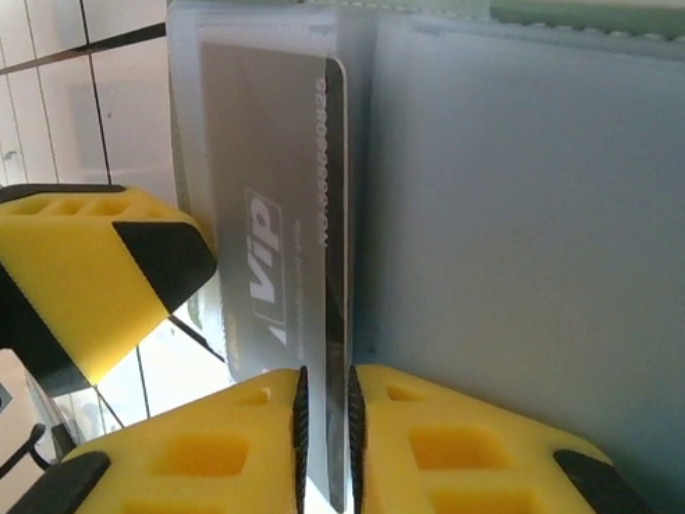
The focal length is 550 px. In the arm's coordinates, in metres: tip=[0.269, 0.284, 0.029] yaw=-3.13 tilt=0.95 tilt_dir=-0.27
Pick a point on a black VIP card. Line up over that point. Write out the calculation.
Black VIP card: at (276, 103)
Spot straight below the gripper: (352, 384)
Offset right in the picture ≈ -0.020 m
Offset up in the picture ≈ 0.047 m
Picture right, in the arm's axes = (cos(yaw), sin(yaw)) = (cos(-3.13), sin(-3.13)) = (-1.000, -0.012)
Picture up, in the arm's axes = (-sin(yaw), cos(yaw)) = (0.012, -1.000)
Move = offset right · picture right + offset up · picture up = -0.020 · (-1.000, -0.012) + 0.047 · (0.012, -1.000) = (0.021, -0.047) m
New position = tip + move = (0.269, 0.284) + (0.021, -0.047) = (0.290, 0.237) m
Distance to move = √(0.021² + (-0.047)²) = 0.051 m
Lined up before moving (within 0.02 m)? 0.051 ≥ 0.02, so no
